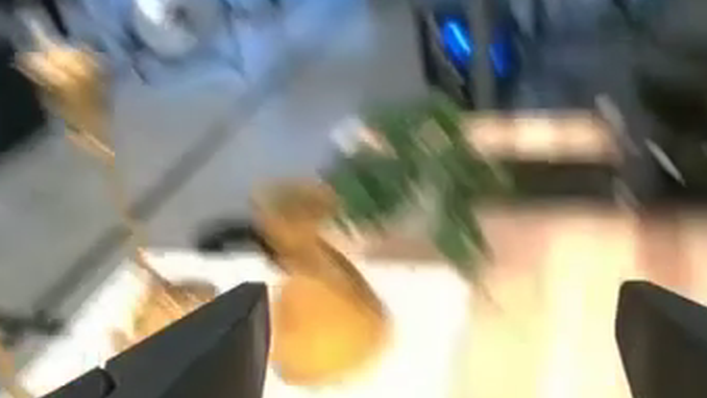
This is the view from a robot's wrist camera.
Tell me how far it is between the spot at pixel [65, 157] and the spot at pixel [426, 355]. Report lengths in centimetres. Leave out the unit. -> 317.2
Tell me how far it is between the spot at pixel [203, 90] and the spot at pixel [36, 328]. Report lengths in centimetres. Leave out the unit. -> 179.6
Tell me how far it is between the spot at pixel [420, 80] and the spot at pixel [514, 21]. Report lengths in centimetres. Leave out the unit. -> 68.8
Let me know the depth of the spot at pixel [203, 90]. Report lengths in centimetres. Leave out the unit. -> 362.1
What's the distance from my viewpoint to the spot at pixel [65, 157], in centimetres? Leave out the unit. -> 320.8
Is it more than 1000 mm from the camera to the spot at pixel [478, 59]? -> Yes
